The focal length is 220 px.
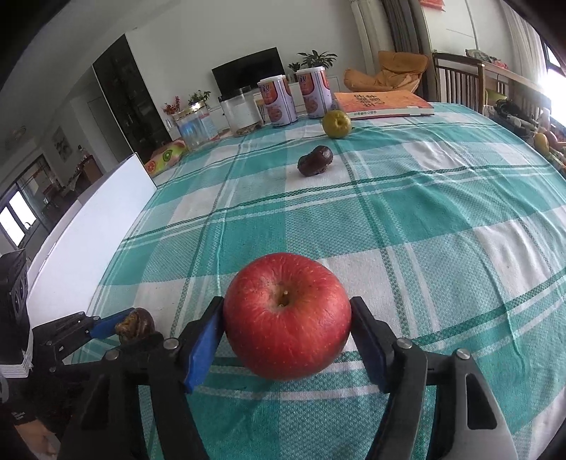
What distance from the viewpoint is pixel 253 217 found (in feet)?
0.753

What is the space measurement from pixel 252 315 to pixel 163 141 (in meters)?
3.462

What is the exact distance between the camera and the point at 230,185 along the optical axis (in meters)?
0.297

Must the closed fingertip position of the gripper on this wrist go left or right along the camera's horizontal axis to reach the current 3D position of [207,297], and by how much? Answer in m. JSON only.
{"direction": "left", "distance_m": 0.068}

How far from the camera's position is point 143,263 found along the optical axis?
0.234 metres

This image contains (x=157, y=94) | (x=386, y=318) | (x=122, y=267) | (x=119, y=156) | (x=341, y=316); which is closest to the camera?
(x=341, y=316)

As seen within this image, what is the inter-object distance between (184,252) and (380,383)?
0.222 m

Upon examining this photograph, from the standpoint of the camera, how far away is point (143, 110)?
2179 millimetres

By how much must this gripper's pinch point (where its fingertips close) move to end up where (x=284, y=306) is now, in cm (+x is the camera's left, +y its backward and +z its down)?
(0.2, 3.5, -0.8)

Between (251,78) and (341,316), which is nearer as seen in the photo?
(341,316)

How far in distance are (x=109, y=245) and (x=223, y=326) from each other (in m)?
0.317

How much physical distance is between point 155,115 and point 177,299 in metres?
3.318

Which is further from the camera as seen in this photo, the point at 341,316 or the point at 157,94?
the point at 157,94

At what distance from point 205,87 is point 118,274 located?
9.735 ft

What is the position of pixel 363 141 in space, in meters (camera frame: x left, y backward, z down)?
(-0.117, -0.289, -0.154)

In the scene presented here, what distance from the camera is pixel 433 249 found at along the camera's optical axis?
0.469 feet

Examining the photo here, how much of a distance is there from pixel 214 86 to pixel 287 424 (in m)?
3.133

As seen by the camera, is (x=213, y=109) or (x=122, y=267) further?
(x=213, y=109)

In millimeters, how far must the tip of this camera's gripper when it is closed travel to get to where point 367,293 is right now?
54

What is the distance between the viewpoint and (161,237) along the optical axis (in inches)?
10.32

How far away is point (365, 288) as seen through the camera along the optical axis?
0.141 meters

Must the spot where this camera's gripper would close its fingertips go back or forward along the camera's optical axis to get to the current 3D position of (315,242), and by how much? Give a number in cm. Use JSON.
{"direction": "forward", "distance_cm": 5.4}

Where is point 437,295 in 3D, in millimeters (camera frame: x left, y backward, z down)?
(-102, -119, 35)

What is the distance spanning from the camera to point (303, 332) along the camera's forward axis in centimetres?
8.4

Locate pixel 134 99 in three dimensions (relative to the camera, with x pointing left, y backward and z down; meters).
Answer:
(2.174, -2.017, -2.061)

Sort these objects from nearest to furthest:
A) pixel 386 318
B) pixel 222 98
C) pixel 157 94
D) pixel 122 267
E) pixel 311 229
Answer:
1. pixel 386 318
2. pixel 311 229
3. pixel 122 267
4. pixel 222 98
5. pixel 157 94

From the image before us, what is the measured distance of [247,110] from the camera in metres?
0.432
